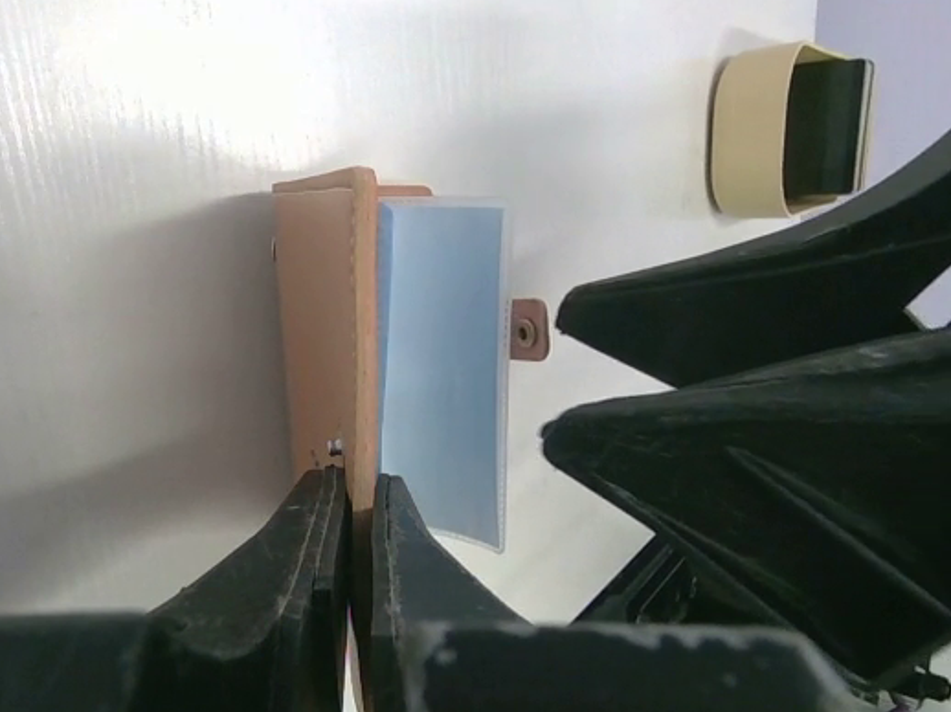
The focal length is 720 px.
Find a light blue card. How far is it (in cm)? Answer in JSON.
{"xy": [441, 244], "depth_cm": 15.9}
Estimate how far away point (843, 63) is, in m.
0.47
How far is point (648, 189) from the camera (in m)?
0.38
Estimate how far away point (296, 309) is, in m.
0.16
